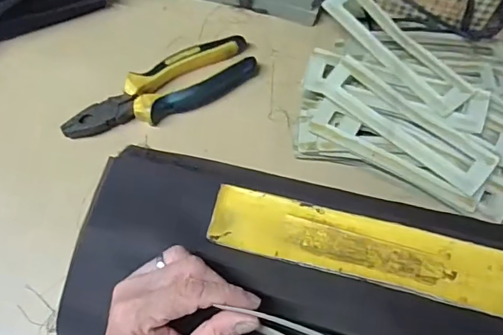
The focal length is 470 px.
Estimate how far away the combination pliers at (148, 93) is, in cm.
46.9
